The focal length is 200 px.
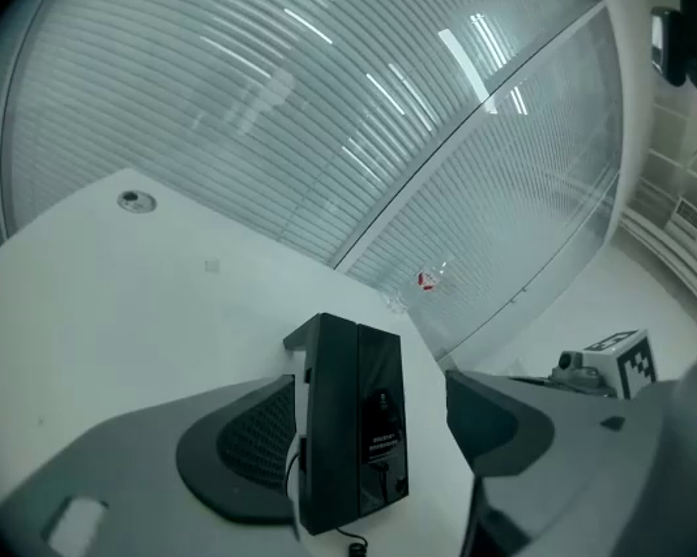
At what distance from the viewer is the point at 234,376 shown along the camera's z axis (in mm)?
188

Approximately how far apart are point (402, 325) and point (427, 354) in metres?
0.11

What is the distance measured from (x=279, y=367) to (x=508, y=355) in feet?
7.76

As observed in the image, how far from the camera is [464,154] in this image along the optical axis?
0.42 m

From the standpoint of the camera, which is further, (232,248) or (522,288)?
(522,288)

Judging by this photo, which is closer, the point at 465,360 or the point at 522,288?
the point at 522,288

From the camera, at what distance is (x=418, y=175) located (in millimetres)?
405

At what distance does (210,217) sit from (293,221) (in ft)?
0.60

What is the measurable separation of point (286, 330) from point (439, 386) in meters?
0.40

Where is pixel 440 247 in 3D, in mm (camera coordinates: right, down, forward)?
(309, -107, 616)

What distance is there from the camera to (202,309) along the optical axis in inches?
8.45

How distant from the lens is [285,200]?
422 millimetres

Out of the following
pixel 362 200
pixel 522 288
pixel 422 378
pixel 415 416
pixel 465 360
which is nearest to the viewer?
pixel 415 416

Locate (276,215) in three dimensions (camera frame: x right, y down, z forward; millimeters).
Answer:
(-170, -145, 439)

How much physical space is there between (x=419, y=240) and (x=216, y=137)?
22.66 inches

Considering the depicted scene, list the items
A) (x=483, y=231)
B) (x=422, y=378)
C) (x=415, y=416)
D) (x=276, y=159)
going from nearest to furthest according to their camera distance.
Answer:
(x=415, y=416), (x=276, y=159), (x=422, y=378), (x=483, y=231)

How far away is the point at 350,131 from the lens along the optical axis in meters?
0.36

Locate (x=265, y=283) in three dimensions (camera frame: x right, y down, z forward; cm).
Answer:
(-14.0, 0.9, 32.2)

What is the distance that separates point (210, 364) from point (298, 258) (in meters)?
0.30

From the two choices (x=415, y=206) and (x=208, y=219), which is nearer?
(x=208, y=219)

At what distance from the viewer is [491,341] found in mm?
1384

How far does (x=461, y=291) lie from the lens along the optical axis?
80.8cm

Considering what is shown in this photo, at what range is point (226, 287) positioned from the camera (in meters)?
0.26
